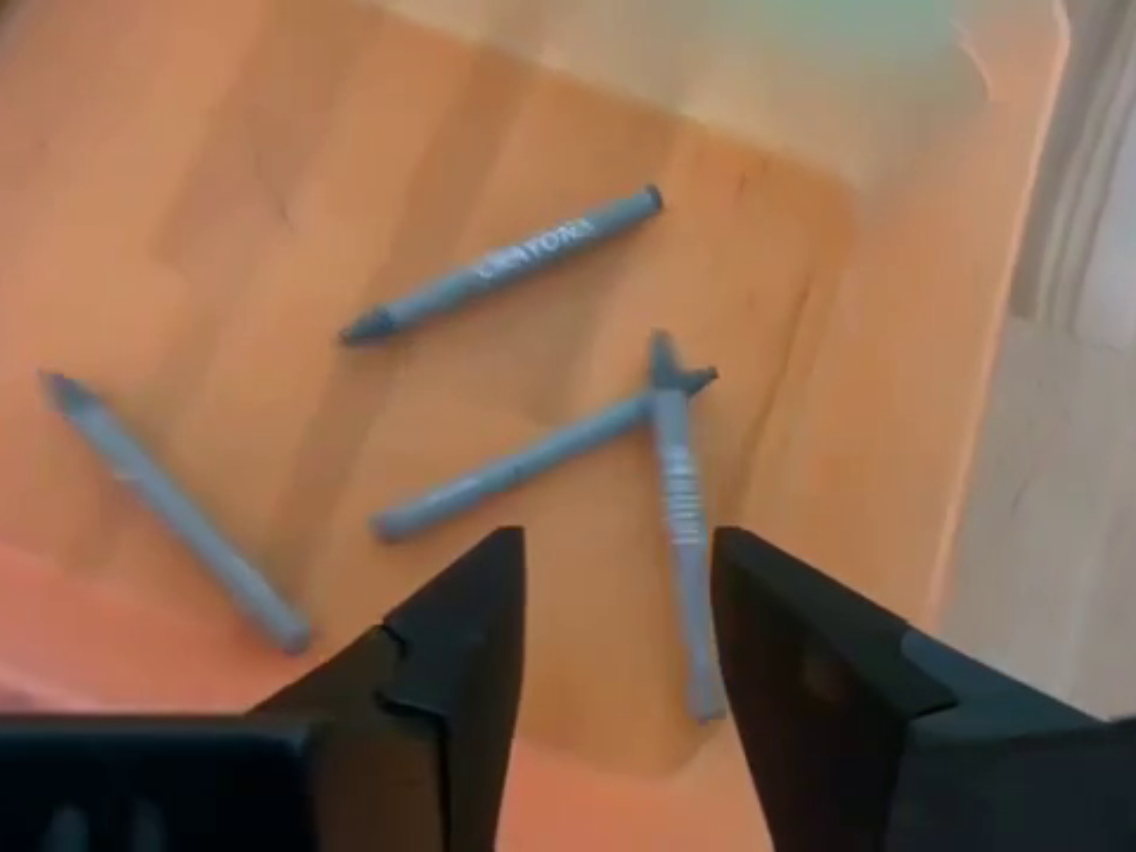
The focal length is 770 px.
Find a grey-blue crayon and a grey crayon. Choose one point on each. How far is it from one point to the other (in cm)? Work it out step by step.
Grey-blue crayon: pixel (517, 261), depth ≈ 18.9 cm
Grey crayon: pixel (668, 394), depth ≈ 18.3 cm
Offset in the image plane ≈ 4.9 cm
Depth offset = 18.9 - 18.3 = 0.6 cm
Total distance = sqrt(offset in the image plane^2 + depth offset^2) = sqrt(4.9^2 + 0.6^2) = 4.9 cm
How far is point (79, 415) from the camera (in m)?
0.174
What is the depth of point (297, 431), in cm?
17.8
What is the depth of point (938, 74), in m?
0.214
